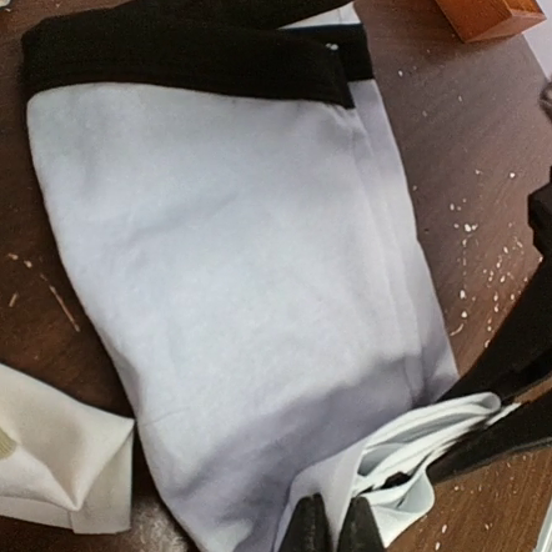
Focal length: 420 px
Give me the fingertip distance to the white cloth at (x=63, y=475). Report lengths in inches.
2.5 inches

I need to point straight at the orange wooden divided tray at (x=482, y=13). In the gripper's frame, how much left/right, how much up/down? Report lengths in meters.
right 0.115 meters; up 0.180 meters

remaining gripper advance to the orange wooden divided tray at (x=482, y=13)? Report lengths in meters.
0.270 meters

